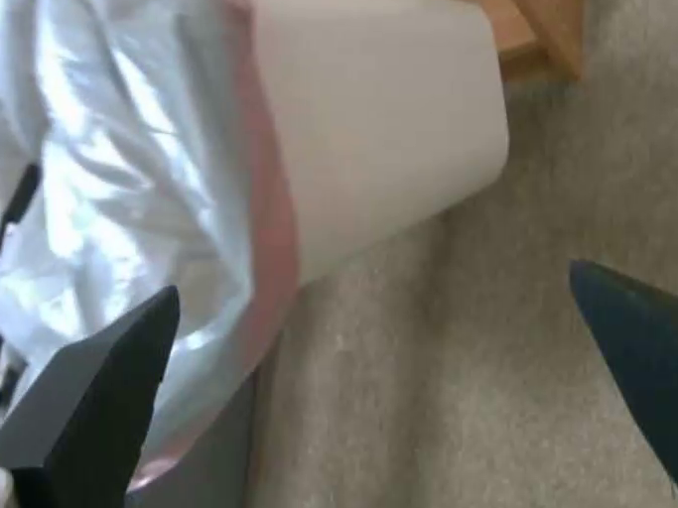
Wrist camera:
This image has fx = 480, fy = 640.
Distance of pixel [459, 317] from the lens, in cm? I'd say 52.7 cm.
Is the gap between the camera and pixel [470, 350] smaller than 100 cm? yes
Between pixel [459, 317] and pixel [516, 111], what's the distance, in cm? Close to 17.8 cm.
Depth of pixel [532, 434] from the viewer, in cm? About 45.0 cm from the camera.
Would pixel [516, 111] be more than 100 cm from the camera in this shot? no
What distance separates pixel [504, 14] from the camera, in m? Looks like 0.483 m.
